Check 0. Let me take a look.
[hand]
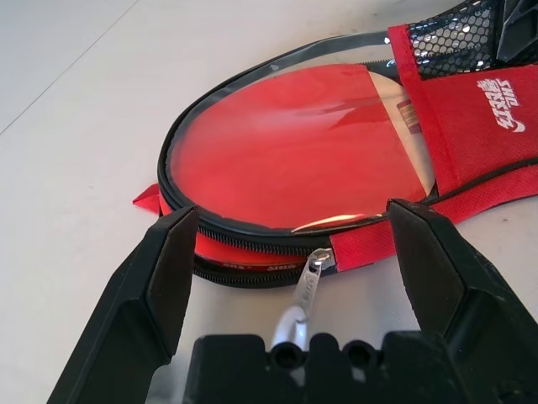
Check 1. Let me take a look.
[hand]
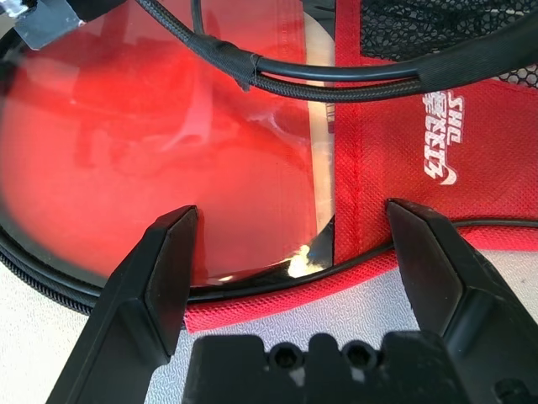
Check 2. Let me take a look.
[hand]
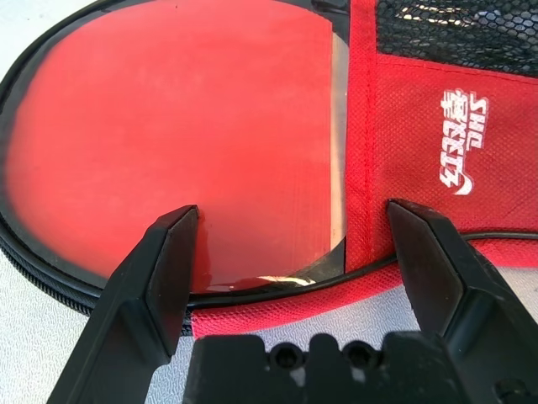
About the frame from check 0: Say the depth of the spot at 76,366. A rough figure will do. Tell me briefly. Estimated at 61 millimetres.
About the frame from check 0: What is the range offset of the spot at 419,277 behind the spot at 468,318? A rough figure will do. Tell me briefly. Looks like 20 millimetres.
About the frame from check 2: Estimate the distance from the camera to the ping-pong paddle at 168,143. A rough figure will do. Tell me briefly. It's roughly 140 millimetres from the lens.
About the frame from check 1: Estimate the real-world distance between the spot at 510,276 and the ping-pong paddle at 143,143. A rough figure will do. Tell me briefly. approx 158 millimetres
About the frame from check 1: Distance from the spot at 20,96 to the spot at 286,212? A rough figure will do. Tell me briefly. Around 131 millimetres.
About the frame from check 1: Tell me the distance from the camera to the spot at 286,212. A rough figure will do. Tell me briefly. The spot at 286,212 sits about 132 millimetres away.
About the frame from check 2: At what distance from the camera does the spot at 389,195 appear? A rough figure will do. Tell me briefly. Close to 126 millimetres.
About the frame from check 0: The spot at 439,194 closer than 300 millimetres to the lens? yes
